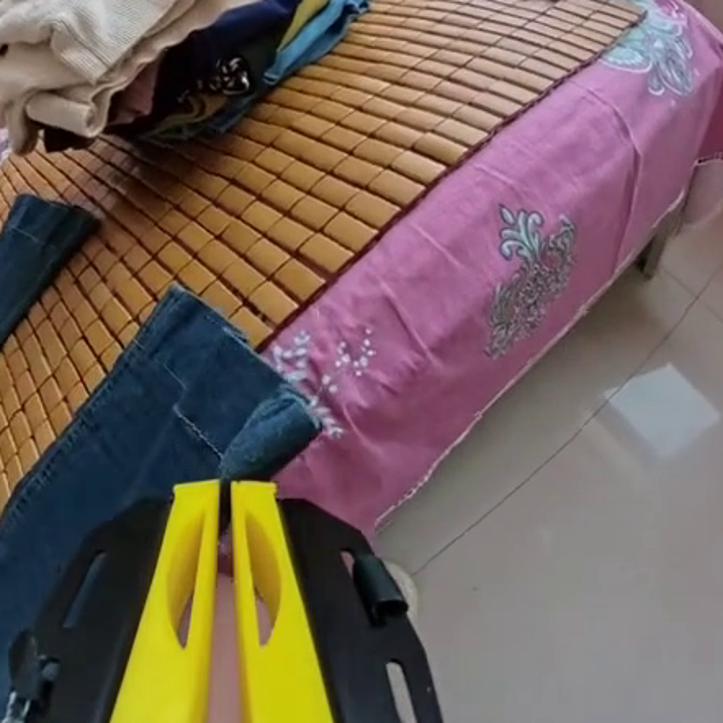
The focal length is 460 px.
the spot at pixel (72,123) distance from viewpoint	281 mm
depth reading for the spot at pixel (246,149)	415 mm
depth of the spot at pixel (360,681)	61 mm
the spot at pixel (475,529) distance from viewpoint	701 mm
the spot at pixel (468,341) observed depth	350 mm
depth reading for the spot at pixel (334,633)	69 mm
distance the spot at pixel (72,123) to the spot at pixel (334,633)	372 mm
